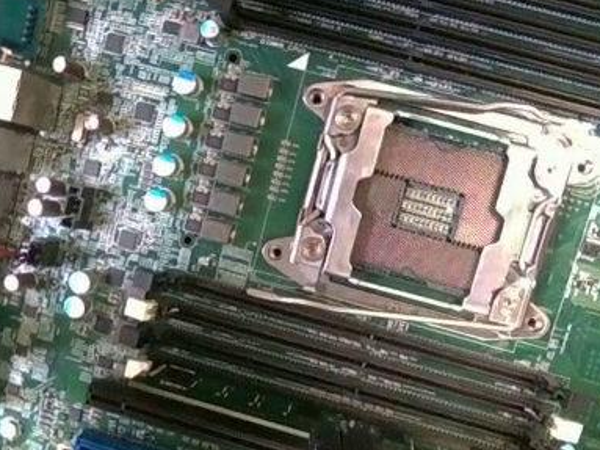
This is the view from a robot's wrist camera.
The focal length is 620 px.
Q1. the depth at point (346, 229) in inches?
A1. 8.2

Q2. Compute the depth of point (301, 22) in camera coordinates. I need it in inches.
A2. 8.5

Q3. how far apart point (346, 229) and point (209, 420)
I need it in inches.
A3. 3.2

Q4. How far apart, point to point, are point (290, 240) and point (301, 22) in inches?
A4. 2.9

